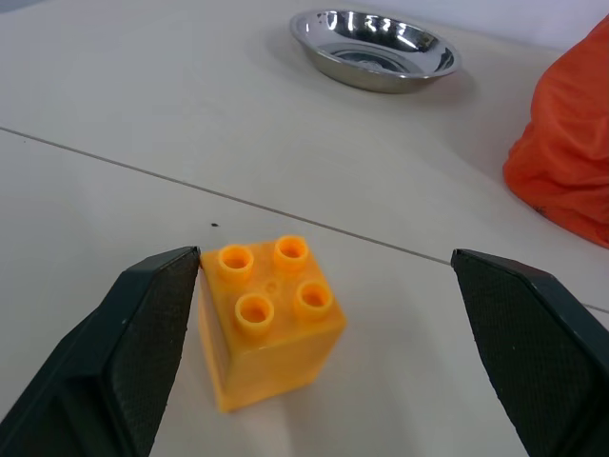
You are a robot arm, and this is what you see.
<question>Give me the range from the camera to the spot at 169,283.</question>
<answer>8.4 cm.</answer>
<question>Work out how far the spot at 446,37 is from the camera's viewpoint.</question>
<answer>43.9 cm.</answer>
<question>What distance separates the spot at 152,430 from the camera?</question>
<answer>7.0 cm.</answer>
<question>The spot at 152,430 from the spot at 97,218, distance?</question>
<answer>11.5 cm.</answer>
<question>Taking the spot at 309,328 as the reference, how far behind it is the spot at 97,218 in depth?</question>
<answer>6.4 cm.</answer>
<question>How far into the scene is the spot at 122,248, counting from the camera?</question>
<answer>14.8 cm.</answer>
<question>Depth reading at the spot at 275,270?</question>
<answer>10.6 cm.</answer>
